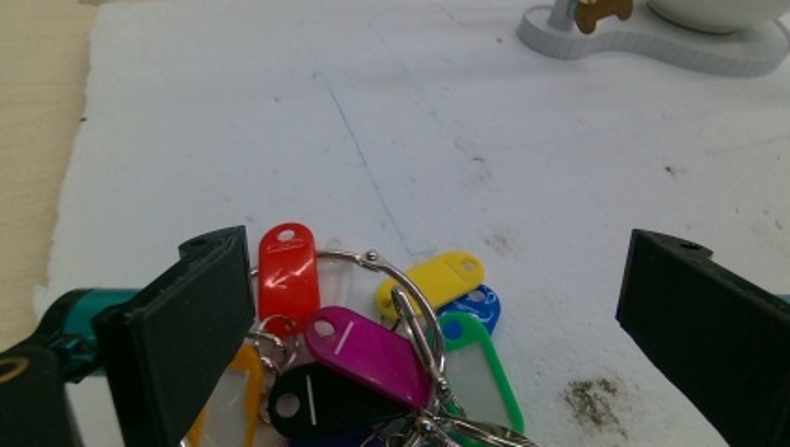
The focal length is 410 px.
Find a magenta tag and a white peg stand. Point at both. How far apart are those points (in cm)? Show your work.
Magenta tag: at (354, 347), depth ≈ 12.7 cm
White peg stand: at (744, 53), depth ≈ 31.7 cm
Offset in the image plane ≈ 33.6 cm
Depth offset = 31.7 − 12.7 = 19.0 cm
Total distance = √(offset in the image plane² + depth offset²) = √(33.6² + 19.0²) = 38.6 cm
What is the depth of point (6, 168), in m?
0.209
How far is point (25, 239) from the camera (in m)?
0.184
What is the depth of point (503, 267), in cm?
18.0
